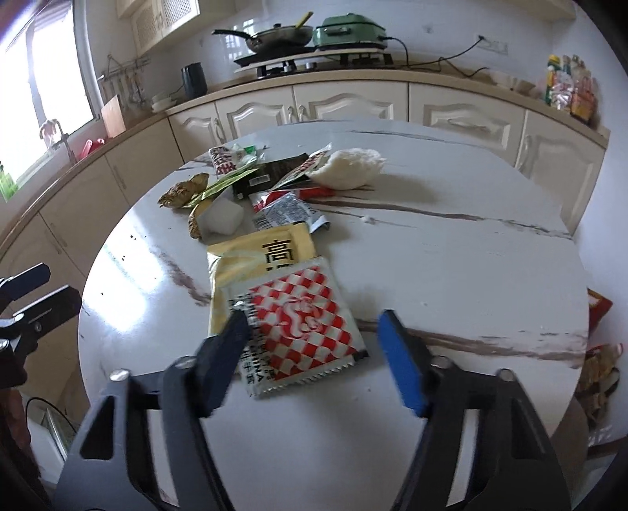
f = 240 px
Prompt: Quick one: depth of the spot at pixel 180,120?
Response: About 102.6 centimeters

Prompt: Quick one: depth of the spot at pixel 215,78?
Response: About 128.2 centimeters

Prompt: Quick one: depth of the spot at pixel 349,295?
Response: About 14.1 centimeters

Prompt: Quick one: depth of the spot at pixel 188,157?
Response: About 118.7 centimeters

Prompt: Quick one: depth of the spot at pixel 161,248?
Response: About 20.5 centimeters

